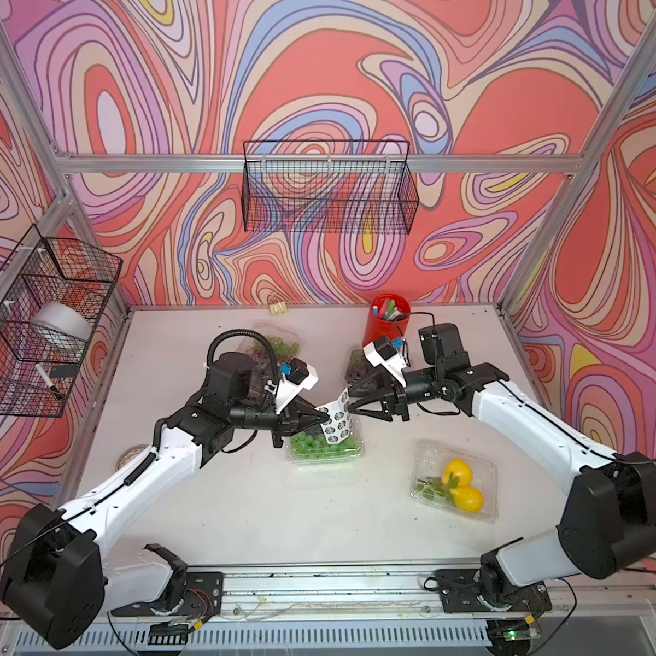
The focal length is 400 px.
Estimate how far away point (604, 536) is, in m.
0.43
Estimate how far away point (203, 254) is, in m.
1.12
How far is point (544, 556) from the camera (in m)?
0.55
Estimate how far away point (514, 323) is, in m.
1.24
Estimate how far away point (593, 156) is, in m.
0.88
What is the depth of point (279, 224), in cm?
106.1
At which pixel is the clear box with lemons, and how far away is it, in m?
(441, 479), 0.851 m
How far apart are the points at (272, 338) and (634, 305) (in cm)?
79.9
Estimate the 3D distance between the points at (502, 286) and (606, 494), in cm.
91.0
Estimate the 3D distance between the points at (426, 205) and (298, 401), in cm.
65.7
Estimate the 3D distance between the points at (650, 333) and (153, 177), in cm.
109.0
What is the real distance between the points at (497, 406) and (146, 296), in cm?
103.2
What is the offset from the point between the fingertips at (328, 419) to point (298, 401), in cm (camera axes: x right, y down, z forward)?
-5.3, -3.6, -2.9
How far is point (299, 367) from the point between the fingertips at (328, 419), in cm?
14.4
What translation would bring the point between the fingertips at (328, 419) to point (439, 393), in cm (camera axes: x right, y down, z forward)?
18.2, -5.3, -4.8
